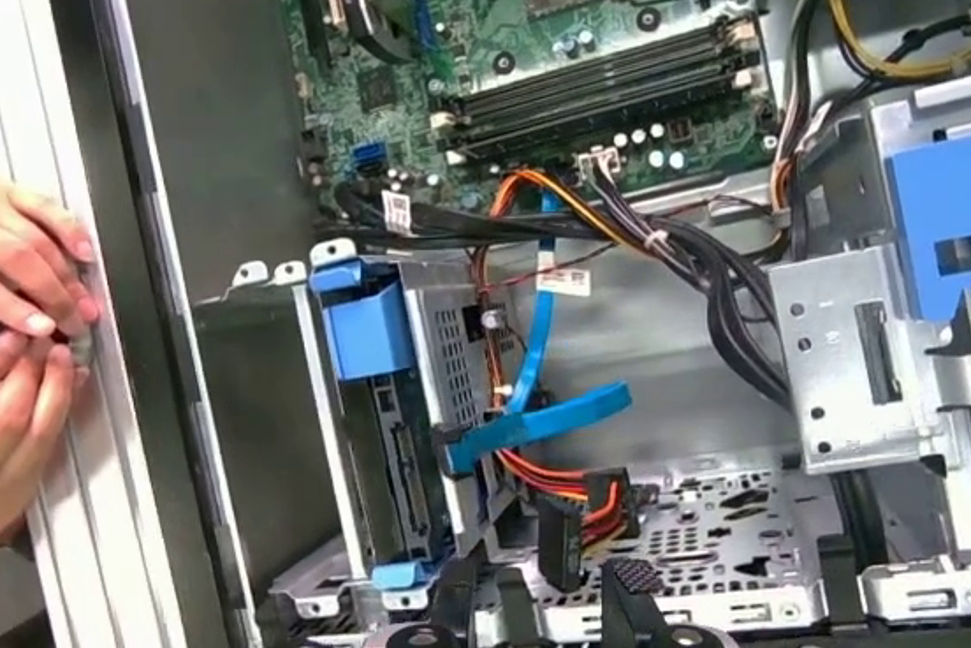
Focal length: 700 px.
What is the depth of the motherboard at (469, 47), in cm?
37.6
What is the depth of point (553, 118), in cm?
35.2
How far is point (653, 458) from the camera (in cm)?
37.5
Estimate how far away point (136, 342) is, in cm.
24.7
